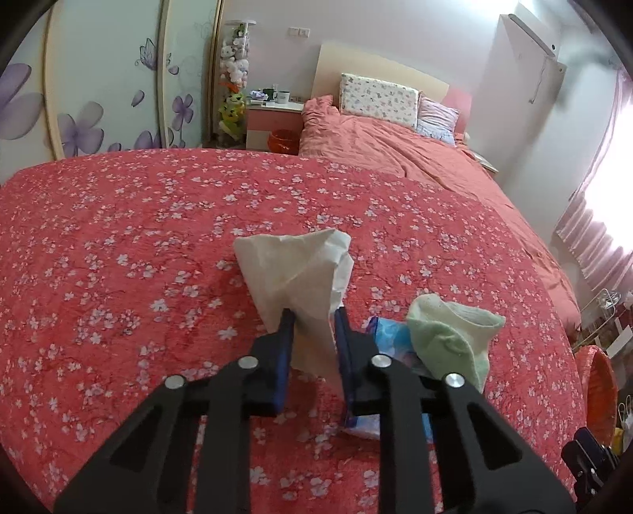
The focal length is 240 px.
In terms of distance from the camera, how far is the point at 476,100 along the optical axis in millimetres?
1590

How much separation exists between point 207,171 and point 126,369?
0.769ft

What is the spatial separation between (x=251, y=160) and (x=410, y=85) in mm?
1993

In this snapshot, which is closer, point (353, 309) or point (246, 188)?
point (353, 309)

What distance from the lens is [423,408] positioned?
6.3 cm

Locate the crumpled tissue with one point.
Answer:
[294, 272]

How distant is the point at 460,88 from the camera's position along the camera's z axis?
60.29 inches

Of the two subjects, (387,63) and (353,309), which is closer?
(353,309)

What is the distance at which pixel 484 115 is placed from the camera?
168.9 centimetres

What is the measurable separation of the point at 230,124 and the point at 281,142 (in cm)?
55.4

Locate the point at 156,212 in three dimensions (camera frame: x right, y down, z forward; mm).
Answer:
(-153, -45, 197)

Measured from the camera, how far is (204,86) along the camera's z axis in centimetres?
141.6

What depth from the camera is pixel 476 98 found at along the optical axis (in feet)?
5.17

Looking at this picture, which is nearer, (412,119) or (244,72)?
(244,72)

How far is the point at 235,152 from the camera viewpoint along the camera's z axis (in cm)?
30.5

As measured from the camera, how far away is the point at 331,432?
110 millimetres

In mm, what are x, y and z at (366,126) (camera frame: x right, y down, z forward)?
(330, -860, 1388)

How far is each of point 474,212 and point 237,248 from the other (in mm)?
362
